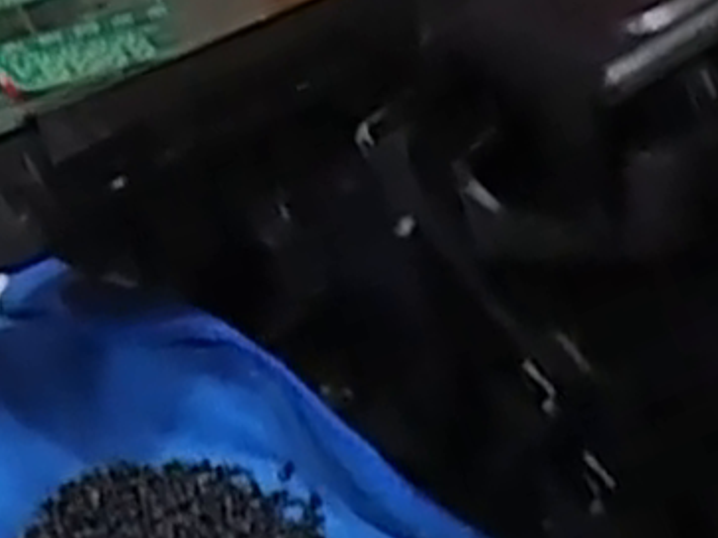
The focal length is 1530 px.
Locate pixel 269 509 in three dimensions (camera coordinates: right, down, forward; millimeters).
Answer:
(-25, 66, 420)

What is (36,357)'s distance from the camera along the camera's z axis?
45.6 centimetres

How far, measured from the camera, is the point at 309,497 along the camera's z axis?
42.4 cm

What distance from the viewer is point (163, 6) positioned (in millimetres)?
838

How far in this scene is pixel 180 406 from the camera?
17.60 inches

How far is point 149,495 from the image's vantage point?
423mm

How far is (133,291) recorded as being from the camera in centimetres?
45.0

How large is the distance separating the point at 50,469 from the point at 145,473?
0.088 ft

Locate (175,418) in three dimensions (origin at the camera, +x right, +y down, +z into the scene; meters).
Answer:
(-0.054, 0.044, 0.447)

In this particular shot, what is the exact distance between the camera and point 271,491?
42.9 centimetres

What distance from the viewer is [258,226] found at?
0.423 meters

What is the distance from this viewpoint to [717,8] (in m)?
0.256

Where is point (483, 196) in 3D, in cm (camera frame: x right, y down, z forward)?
(2.2, -1.3, 27.9)
